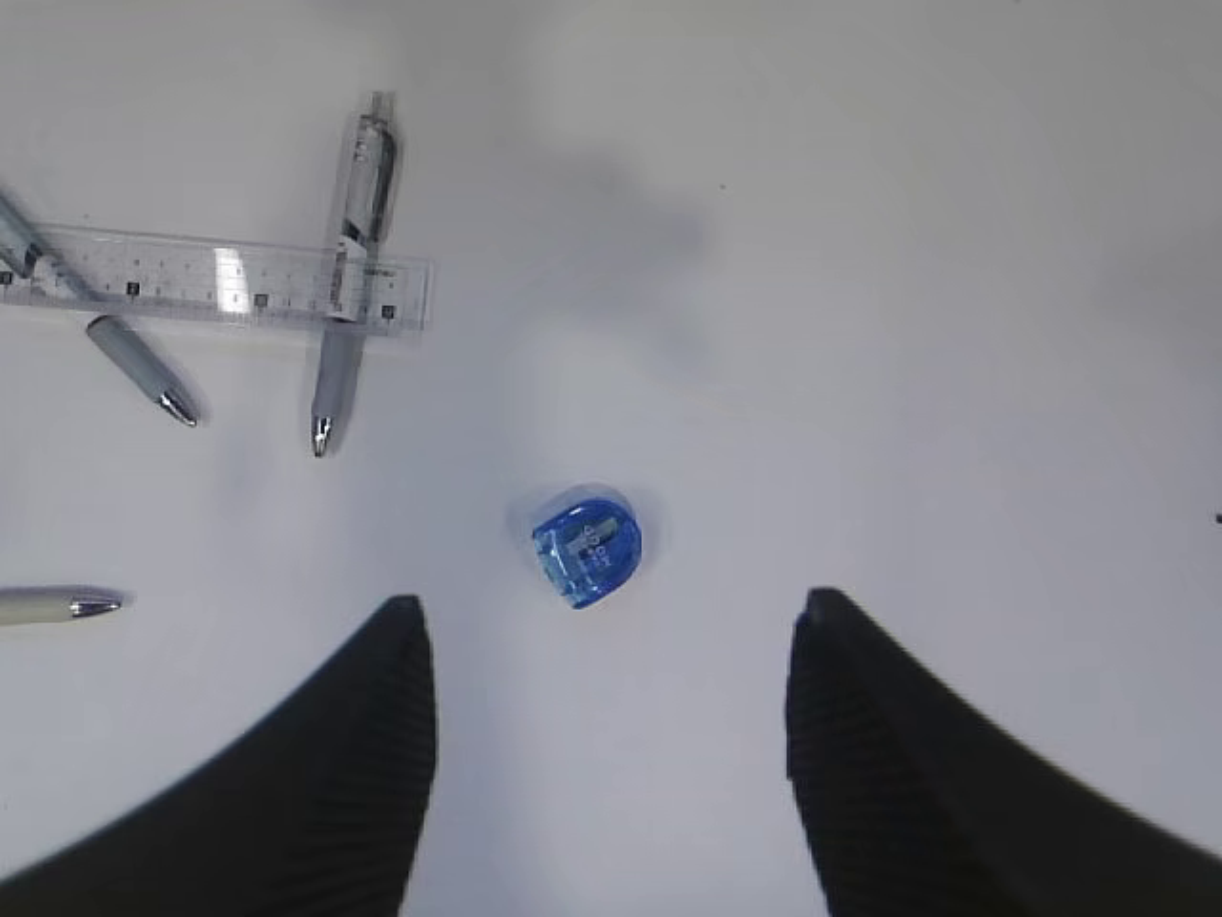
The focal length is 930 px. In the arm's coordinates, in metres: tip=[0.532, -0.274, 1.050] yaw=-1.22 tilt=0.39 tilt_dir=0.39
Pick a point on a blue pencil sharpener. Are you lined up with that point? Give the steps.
Blue pencil sharpener: at (587, 545)
Spot straight below the gripper: (604, 461)
Offset right in the picture ≈ -0.006 m
Offset up in the picture ≈ -0.031 m
Picture right, in the arm's axes = (cos(yaw), sin(yaw)) = (cos(-1.22), sin(-1.22)) = (0.344, -0.939)
Picture up, in the arm's axes = (-sin(yaw), cos(yaw)) = (0.939, 0.344)
Move = offset right · picture right + offset up · picture up = -0.006 · (0.344, -0.939) + (-0.031) · (0.939, 0.344) = (-0.031, -0.005) m
Goal = tip + move = (0.532, -0.274) + (-0.031, -0.005) = (0.501, -0.279) m
Length of the move = √((-0.031)² + (-0.005)²) = 0.031 m
Lined up (within 0.02 m)? 0.031 ≥ 0.02, so no
